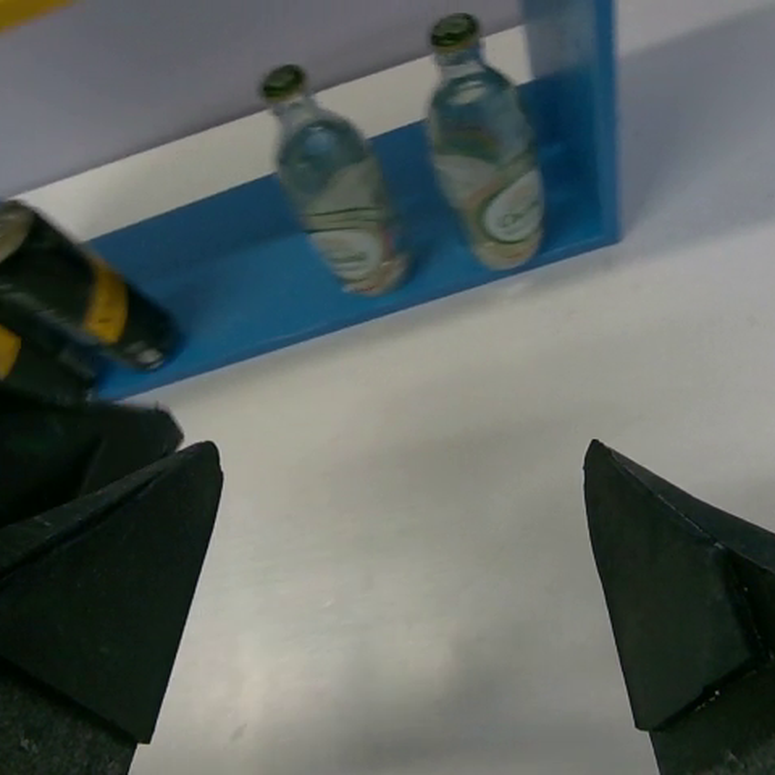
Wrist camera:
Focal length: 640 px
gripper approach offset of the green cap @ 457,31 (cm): 27.1
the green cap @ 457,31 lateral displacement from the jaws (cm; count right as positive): 2.2
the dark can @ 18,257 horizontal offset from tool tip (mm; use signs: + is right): -245
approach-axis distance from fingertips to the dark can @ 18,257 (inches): 8.8
